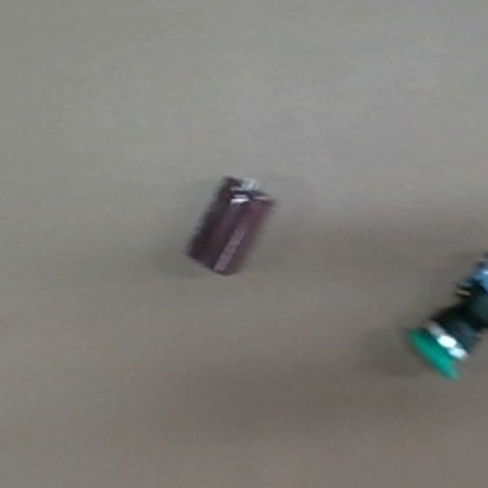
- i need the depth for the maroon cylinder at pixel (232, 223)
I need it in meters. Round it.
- 0.47 meters or so.
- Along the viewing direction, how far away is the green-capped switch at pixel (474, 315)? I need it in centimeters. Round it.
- It's roughly 48 centimeters from the lens.
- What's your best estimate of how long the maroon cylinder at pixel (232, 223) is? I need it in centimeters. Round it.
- Somewhere around 5 centimeters.
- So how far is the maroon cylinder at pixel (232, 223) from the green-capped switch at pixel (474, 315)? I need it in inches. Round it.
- That's roughly 6 inches.
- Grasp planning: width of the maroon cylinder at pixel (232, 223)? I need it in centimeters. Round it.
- 3 centimeters wide.
